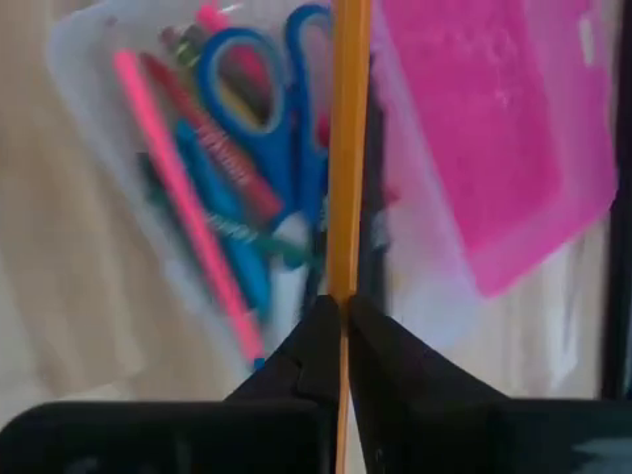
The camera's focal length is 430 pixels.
straight-line distance point column 82, row 20 to the long orange pencil near column 346, row 145 (centimetres): 14.8
straight-line distance point column 102, row 100 to point column 456, row 453 (centimetres): 19.1
straight-line distance point column 582, row 202 to point column 73, row 269 (centimetres): 31.2
straight-line distance point column 586, row 299 to point column 551, row 323 (centimetres): 4.1
point column 73, row 269 distance from lens (centimetres): 19.1
foreground pick, the long orange pencil near column 346, row 145 vs point column 582, row 202: long orange pencil near column 346, row 145
point column 82, row 20 depth value (centimetres): 17.2
point column 586, row 299 depth value (centimetres): 35.1
